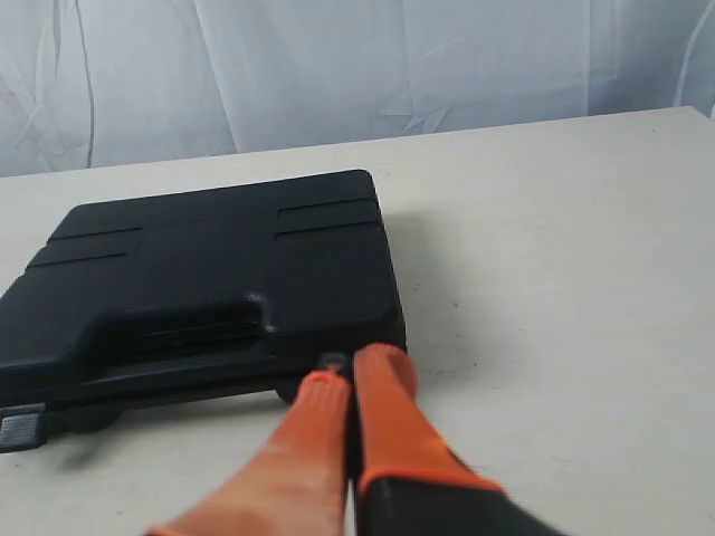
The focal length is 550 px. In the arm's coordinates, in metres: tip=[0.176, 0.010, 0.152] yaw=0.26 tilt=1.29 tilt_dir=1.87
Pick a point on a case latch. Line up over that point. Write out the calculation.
Case latch: at (24, 426)
Where the gripper would land: below the image
Gap right in the image ≈ -0.216 m
Gap up in the image ≈ 0.124 m
Image right, in the arm's axes = (cos(yaw), sin(yaw)) = (cos(0.26), sin(0.26)) = (0.966, 0.257)
Image up, in the arm's axes = (-sin(yaw), cos(yaw)) = (-0.257, 0.966)
Move = gap right * image right + gap up * image up = -0.216 * (0.966, 0.257) + 0.124 * (-0.257, 0.966) = (-0.241, 0.064) m
New position = tip + move = (0.176, 0.010) + (-0.241, 0.064) = (-0.065, 0.074) m
Length of the move = sqrt((-0.241)^2 + 0.064^2) = 0.249 m
Lined up already (within 0.02 m)? 0.249 >= 0.02, so no
